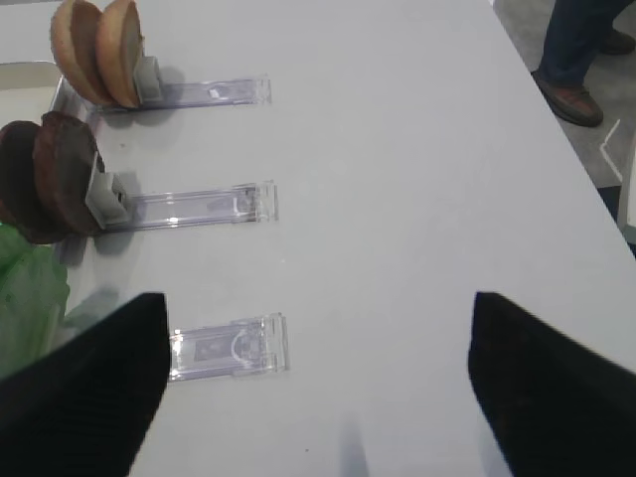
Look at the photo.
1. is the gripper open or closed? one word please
open
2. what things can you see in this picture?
toy bun slices, dark brown patties, green leafy thing, clear plastic holders, a table, someone's leg and shoes
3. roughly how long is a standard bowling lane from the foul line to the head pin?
it's about 18 metres, or 60 feet, long.
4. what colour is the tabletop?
white
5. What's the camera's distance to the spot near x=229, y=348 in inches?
About 12.2 inches.
